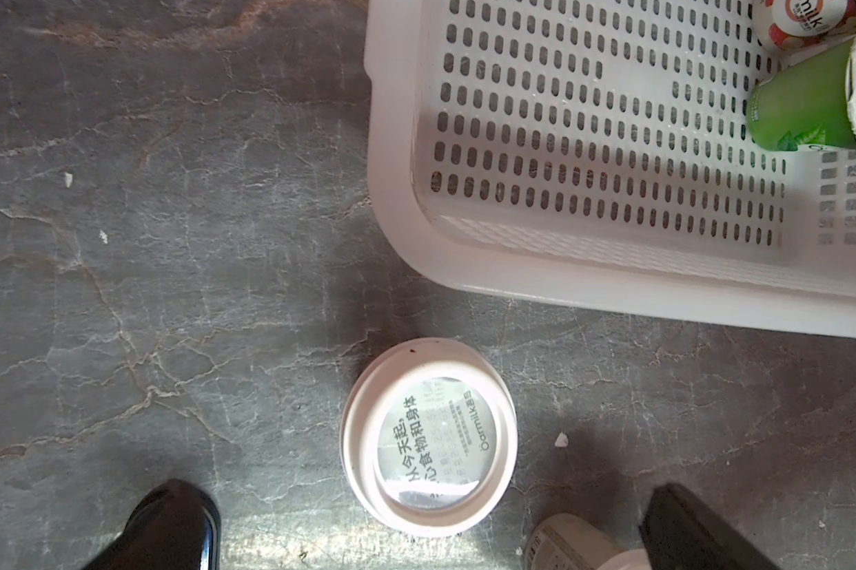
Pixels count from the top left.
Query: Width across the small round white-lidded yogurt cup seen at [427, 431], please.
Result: Approximately 6.8 cm
